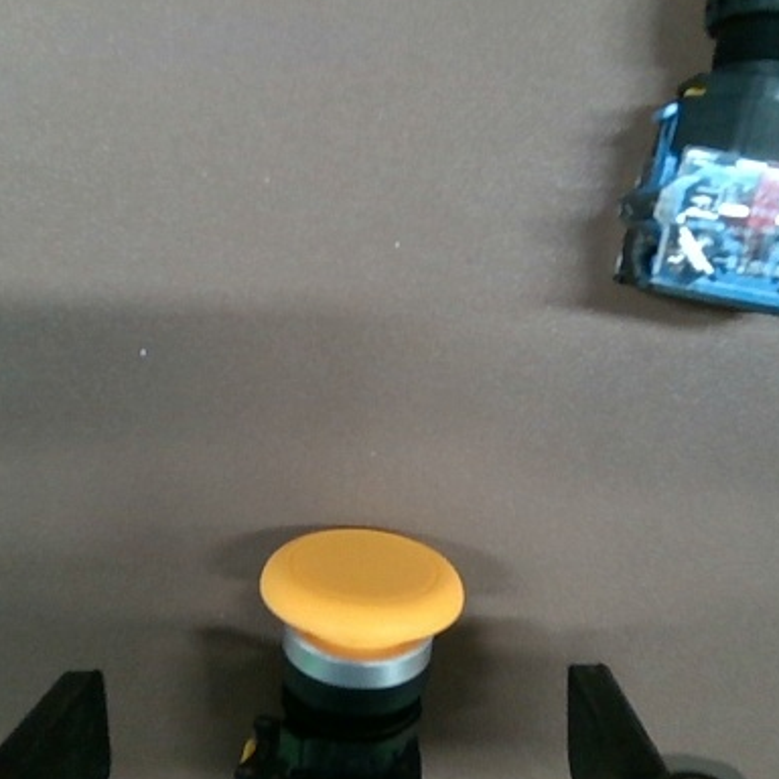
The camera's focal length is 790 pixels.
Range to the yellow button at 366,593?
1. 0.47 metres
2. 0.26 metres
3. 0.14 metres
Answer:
3
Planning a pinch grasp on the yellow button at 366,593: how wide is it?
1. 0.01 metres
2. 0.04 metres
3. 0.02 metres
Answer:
2
